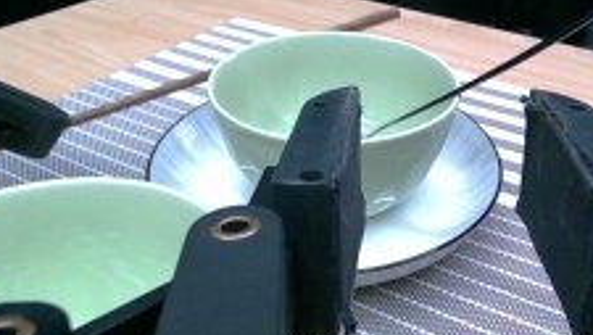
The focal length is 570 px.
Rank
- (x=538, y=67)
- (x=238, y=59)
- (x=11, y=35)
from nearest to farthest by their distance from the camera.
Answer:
1. (x=238, y=59)
2. (x=538, y=67)
3. (x=11, y=35)

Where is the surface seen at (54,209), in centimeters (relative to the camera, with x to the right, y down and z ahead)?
(-7.5, 1.3, 19.7)

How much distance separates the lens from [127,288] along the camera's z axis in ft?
0.663

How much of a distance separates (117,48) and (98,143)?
5.93 inches

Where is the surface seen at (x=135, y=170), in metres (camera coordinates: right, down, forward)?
(-0.090, 0.001, 0.353)

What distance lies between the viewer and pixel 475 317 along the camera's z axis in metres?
0.247

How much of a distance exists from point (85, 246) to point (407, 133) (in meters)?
0.123

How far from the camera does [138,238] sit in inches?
7.75

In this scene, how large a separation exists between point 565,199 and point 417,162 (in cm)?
17.1

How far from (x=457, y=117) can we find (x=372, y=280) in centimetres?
13.2

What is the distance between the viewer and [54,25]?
21.58 inches

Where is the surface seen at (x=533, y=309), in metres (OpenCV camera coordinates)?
(0.106, 0.064, 0.248)

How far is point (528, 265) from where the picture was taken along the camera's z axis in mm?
271

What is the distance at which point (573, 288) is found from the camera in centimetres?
7.9

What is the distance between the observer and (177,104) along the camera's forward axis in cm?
41.7

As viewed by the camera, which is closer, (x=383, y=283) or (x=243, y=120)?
(x=383, y=283)

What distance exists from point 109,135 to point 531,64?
1.079 feet

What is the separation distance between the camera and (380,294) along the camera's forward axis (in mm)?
263

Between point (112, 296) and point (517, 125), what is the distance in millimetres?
281

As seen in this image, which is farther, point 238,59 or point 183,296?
point 238,59

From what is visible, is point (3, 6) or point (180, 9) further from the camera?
point (3, 6)

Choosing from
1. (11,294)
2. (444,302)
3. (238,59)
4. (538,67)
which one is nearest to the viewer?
(11,294)

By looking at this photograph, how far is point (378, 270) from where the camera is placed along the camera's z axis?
9.13 inches
